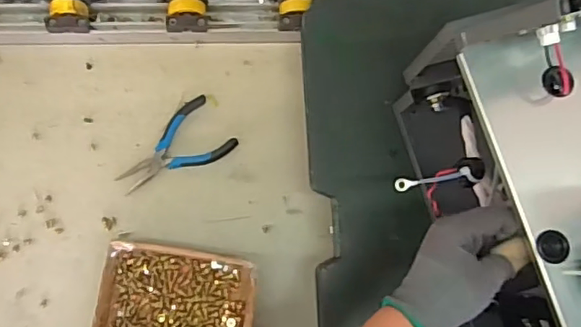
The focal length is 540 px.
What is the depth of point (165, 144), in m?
0.685
